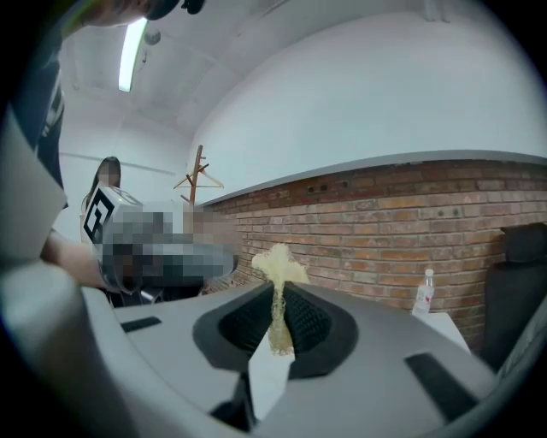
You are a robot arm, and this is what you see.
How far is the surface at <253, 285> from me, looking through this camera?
The camera is separated from the surface at <253, 285> by 10.0 centimetres.
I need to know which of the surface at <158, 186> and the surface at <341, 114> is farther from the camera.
Of the surface at <158, 186> and the surface at <341, 114>, the more distant from the viewpoint is the surface at <158, 186>.
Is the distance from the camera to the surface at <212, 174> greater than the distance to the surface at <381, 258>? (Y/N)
Y.
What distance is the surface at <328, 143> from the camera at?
The surface at <328, 143> is at a depth of 54.2 centimetres.
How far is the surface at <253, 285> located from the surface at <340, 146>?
distance from the surface at <253, 285> to the surface at <340, 146> is roughly 63.3 centimetres
